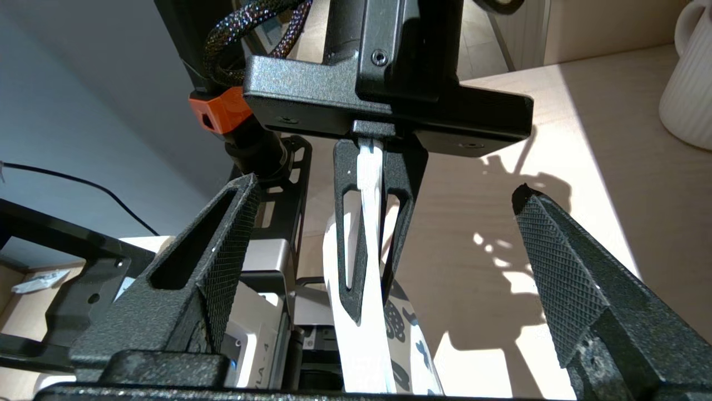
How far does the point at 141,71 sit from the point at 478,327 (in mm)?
982

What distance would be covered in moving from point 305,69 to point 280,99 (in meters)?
0.02

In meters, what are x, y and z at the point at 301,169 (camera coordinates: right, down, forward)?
(-0.102, -0.055, 0.661)

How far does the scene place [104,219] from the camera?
3.513ft

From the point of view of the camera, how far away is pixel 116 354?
2.52 inches

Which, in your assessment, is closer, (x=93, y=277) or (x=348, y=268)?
(x=348, y=268)

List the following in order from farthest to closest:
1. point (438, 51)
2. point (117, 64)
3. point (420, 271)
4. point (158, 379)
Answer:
point (117, 64), point (420, 271), point (438, 51), point (158, 379)

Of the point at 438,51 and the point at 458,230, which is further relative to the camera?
the point at 458,230

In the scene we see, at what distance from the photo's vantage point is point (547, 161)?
1.111ft

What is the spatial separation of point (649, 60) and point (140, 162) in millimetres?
1108

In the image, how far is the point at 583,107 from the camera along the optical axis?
362mm

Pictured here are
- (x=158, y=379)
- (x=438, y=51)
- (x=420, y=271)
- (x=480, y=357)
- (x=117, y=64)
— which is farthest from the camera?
(x=117, y=64)

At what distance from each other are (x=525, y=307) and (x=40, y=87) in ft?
3.37

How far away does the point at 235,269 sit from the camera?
0.11 m

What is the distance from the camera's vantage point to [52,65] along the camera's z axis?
77.8 centimetres

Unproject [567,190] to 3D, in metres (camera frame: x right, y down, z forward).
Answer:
(0.184, -0.008, 0.315)

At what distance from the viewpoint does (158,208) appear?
1.12m

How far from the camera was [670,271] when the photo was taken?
0.26 metres

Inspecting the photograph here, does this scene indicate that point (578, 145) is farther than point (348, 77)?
Yes

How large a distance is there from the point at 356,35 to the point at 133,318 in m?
0.13

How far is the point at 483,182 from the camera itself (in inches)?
13.64

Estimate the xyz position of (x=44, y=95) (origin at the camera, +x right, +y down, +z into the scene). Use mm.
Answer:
(-699, -231, 801)

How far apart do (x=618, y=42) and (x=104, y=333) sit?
49.3 centimetres
